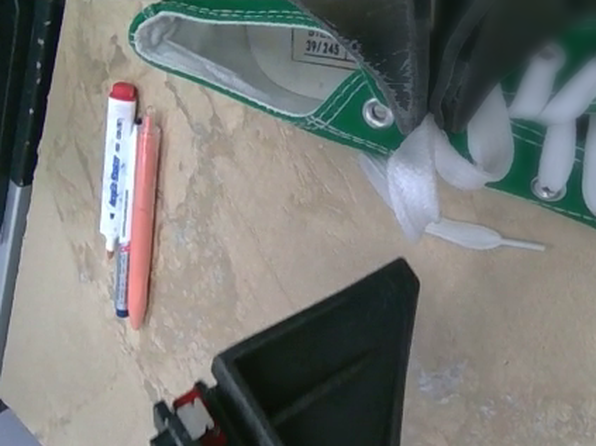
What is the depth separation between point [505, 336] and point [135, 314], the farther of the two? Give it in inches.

6

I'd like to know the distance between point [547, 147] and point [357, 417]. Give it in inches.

4

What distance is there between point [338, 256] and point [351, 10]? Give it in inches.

9

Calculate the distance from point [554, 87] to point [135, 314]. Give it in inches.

12

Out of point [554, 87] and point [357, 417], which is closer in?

point [554, 87]

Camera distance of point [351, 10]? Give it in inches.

3

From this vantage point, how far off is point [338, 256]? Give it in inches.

11

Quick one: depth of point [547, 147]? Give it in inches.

6

